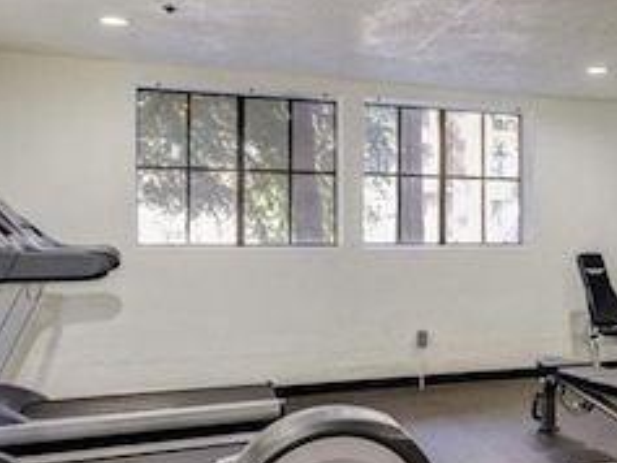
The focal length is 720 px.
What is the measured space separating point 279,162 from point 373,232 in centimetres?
89

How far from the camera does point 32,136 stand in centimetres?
531

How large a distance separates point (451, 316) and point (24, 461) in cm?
317

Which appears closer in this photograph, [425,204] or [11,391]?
[11,391]

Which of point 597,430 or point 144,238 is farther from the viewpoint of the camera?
point 144,238

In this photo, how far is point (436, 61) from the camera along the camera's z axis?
481 centimetres

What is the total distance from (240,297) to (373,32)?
222 cm

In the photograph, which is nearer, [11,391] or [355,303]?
[11,391]

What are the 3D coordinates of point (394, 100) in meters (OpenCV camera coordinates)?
(0.71, -1.05, 5.73)

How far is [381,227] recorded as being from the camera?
5770mm

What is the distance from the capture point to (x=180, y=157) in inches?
219

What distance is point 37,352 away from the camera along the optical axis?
17.1 feet

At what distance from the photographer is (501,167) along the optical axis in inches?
236

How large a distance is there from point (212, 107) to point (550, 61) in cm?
249

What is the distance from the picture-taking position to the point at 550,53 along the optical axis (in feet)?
14.6

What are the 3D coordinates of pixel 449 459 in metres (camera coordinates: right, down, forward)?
(0.77, 1.22, 3.85)

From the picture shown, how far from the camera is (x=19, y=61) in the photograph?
209 inches

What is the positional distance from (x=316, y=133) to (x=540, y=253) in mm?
2082

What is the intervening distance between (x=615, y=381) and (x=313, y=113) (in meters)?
3.11

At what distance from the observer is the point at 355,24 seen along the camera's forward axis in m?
4.08

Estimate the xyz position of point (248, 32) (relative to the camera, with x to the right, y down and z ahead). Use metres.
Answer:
(-0.31, -1.17, 4.41)
